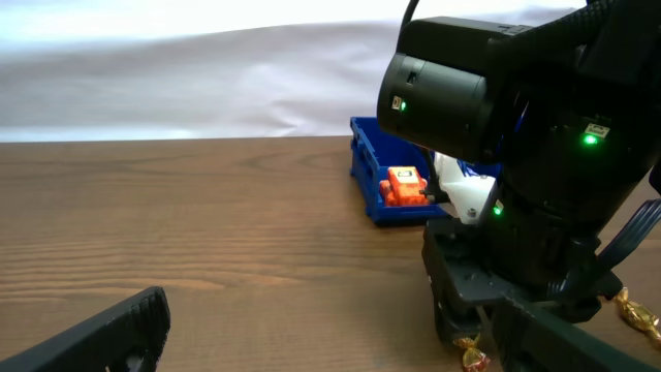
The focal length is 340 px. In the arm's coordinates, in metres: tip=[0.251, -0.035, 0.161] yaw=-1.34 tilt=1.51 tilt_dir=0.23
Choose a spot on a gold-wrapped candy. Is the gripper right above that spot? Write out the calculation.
Gold-wrapped candy: pixel (636, 314)
Going straight down, the gripper lands: below the image
Offset right in the image: about 0.270 m
Offset up in the image: about 0.145 m
Image right, in the arm's axes = (cos(yaw), sin(yaw)) = (cos(-1.34), sin(-1.34)) = (0.229, -0.973)
Image up, in the arm's axes = (-sin(yaw), cos(yaw)) = (0.973, 0.229)
Move = offset right * image right + offset up * image up = 0.270 * (0.229, -0.973) + 0.145 * (0.973, 0.229) = (0.203, -0.230) m
Target = tip + move = (0.251, -0.035) + (0.203, -0.230) = (0.454, -0.265) m
Length of the move = sqrt(0.203^2 + (-0.230)^2) = 0.307 m
Lined up (within 0.02 m)? 0.307 >= 0.02, so no
